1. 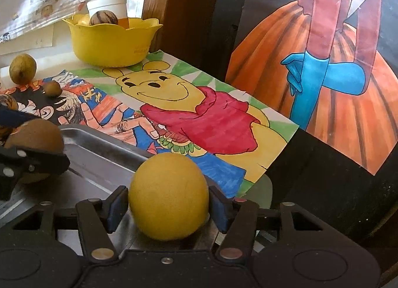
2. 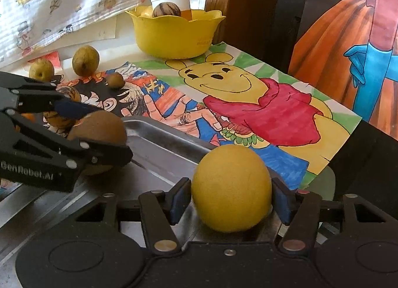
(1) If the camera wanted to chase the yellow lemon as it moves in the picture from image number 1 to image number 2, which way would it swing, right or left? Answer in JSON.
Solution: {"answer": "right"}
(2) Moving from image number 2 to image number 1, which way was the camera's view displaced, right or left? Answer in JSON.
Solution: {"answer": "right"}
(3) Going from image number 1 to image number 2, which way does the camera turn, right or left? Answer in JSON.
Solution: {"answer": "left"}
